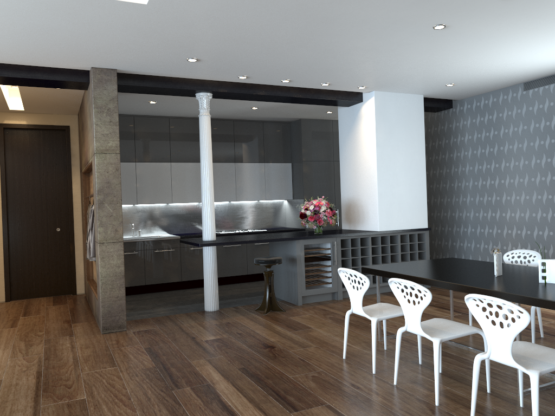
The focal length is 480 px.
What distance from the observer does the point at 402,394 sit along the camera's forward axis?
11.2 feet

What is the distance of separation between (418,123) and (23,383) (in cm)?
612

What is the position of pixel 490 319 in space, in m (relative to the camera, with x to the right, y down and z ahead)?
(1.24, 0.65, 2.80)

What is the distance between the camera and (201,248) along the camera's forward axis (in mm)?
8189

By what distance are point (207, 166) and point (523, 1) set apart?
13.1 feet

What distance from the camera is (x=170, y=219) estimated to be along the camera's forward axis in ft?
28.9

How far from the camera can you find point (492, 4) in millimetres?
4012

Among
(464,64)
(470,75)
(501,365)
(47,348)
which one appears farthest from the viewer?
(470,75)

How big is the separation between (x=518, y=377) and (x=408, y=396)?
73 cm

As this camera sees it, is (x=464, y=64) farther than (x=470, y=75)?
No

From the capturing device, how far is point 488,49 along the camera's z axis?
206 inches

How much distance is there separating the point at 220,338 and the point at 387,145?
3.82m

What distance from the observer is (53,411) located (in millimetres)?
3355

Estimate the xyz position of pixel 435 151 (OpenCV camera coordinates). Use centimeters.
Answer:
(278, -99, 846)

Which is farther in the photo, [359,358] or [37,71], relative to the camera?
[37,71]

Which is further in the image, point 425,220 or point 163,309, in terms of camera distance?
point 425,220

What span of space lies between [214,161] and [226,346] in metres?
4.64

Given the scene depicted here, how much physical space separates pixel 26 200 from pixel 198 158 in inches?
114

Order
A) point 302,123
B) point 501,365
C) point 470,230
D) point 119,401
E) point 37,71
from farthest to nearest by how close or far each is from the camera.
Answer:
point 302,123, point 470,230, point 37,71, point 501,365, point 119,401

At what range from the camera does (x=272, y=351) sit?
4.54 m

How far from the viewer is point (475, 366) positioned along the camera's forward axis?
115 inches

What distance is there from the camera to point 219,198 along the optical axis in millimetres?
8809

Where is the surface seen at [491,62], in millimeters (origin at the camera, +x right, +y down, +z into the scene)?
(2566, -1747, 5769)
